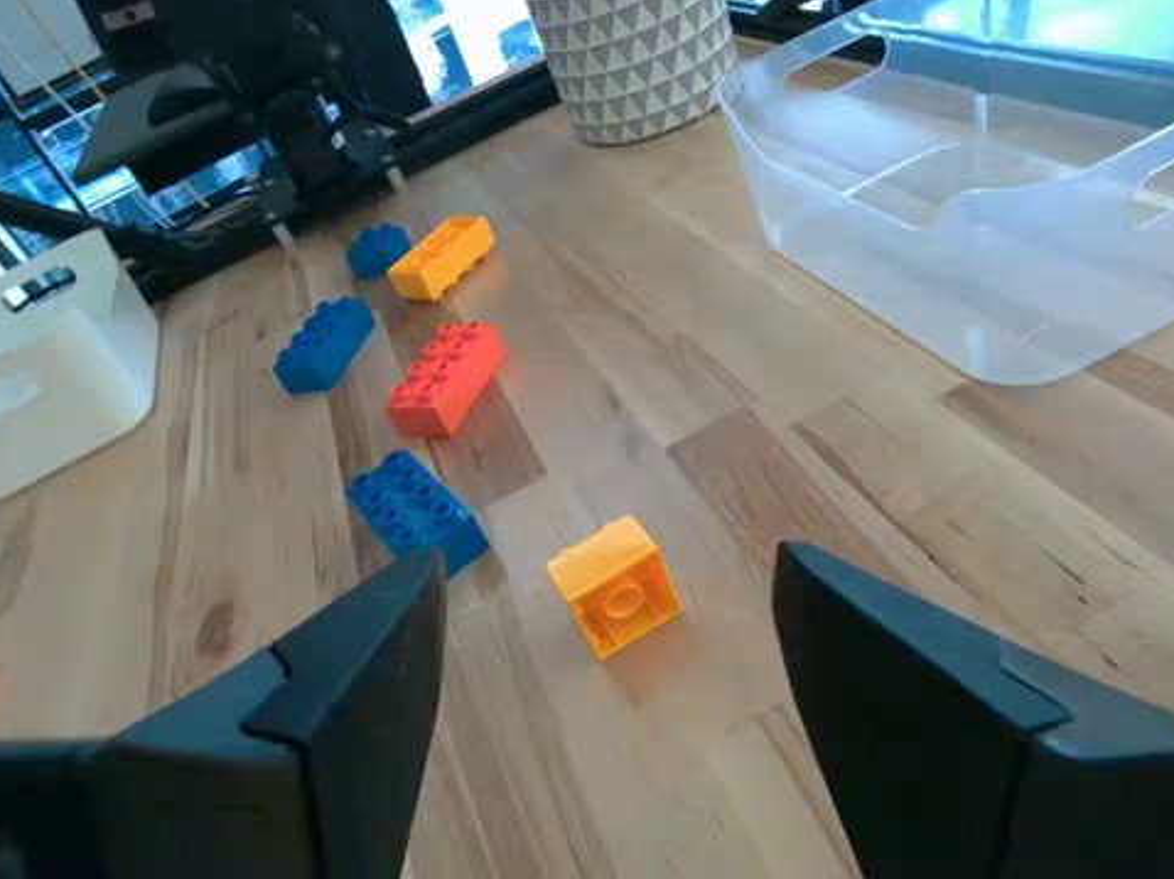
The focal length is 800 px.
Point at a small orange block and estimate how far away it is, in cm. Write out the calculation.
Location: (607, 570)
Endpoints: (590, 537), (645, 633)
Size in pixels = √((645 - 590)² + (633 - 537)²) = 111 px
True size ≈ 3.6 cm
Distance from the camera = focal length × true size / size in pixels = 800 × 3.6 / 111 = 25.9 cm
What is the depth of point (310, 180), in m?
0.676
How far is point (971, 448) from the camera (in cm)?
27.0
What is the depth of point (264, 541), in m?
0.371
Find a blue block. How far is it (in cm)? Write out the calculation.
Location: (416, 514)
Endpoints: (388, 547), (445, 490)
Size in pixels = √((445 - 388)² + (547 - 490)²) = 81 px
True size ≈ 3.2 cm
Distance from the camera = focal length × true size / size in pixels = 800 × 3.2 / 81 = 31.6 cm
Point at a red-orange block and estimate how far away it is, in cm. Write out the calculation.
Location: (433, 398)
Endpoints: (405, 436), (489, 324)
Size in pixels = √((489 - 405)² + (436 - 324)²) = 140 px
True size ≈ 7.0 cm
Distance from the camera = focal length × true size / size in pixels = 800 × 7.0 / 140 = 40.0 cm
